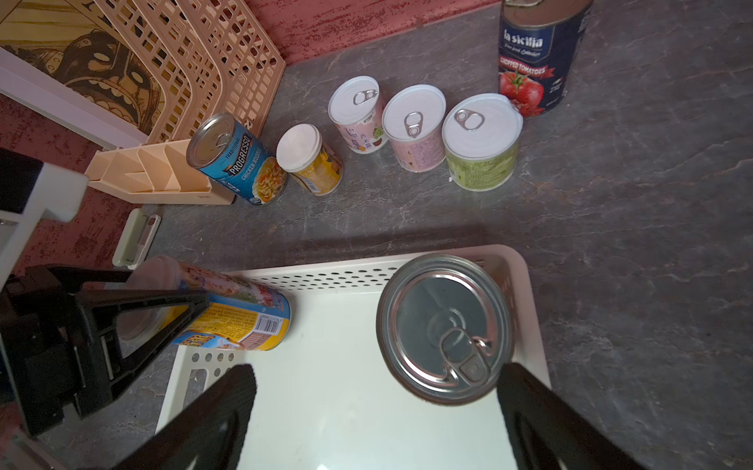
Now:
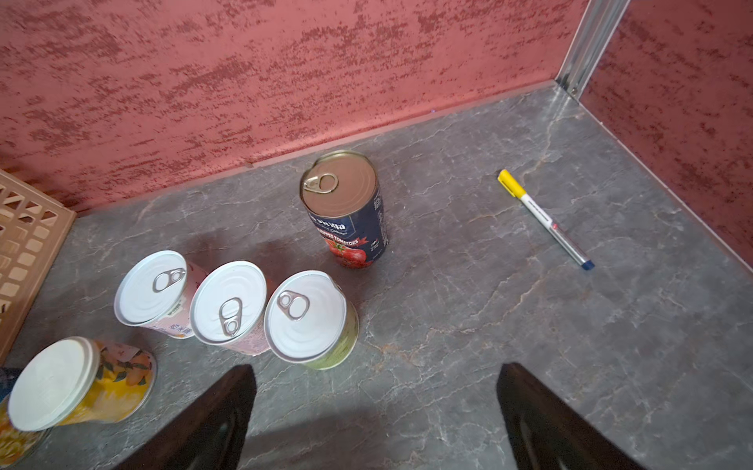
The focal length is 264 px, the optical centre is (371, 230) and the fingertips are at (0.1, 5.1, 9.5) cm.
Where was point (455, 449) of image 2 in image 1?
[596, 271]
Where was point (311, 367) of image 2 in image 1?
[464, 187]
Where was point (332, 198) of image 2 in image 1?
[536, 10]
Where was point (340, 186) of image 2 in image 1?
[546, 1]
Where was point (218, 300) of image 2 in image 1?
[404, 112]
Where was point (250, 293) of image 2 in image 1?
[429, 110]
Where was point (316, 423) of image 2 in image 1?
[463, 226]
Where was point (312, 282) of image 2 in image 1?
[489, 104]
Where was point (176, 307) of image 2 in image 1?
[369, 117]
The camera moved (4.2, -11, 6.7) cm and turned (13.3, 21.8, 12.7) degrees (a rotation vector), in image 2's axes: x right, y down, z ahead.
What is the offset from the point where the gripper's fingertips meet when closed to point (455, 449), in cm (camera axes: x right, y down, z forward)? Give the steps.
In image 1: (596, 271)
Lens distortion: small, but non-square pixels can throw off triangulation
Estimated depth ≈ 22.2 cm
Right of the camera ≈ 7.0 cm
Down from the camera ≈ 17.3 cm
From the fingertips = (right, down, depth) - fingertips = (7.0, 17.3, 22.2) - (0.1, 5.1, 9.5) = (6.9, 12.2, 12.7) cm
If I closed now, would that point be between the fingertips? no
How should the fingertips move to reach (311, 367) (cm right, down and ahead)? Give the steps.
In image 1: (464, 187)
Lens distortion: small, but non-square pixels can throw off triangulation
Estimated depth ≈ 25.0 cm
Right of the camera ≈ -5.7 cm
Down from the camera ≈ 12.1 cm
From the fingertips = (right, down, depth) - fingertips = (-5.7, 12.1, 25.0) - (0.1, 5.1, 9.5) = (-5.8, 7.0, 15.5) cm
If I closed now, would that point be between the fingertips? no
